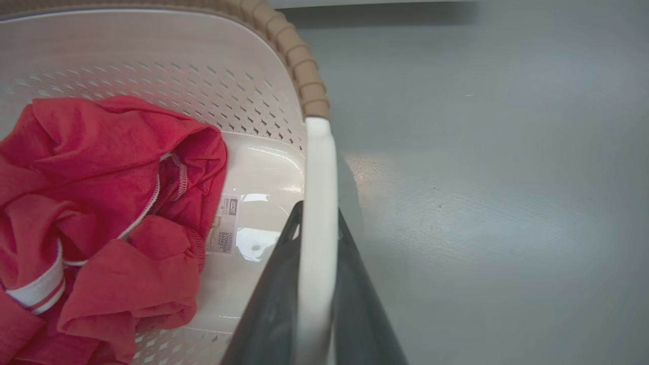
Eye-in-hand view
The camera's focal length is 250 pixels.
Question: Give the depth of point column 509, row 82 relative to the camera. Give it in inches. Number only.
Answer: 9.9

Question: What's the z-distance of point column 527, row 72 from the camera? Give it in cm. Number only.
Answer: 25.3

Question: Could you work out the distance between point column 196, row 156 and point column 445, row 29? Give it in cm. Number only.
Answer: 28.4

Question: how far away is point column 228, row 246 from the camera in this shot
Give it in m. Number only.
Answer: 0.228

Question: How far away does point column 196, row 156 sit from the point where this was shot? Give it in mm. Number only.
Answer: 216

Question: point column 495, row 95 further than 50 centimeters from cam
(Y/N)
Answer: N.

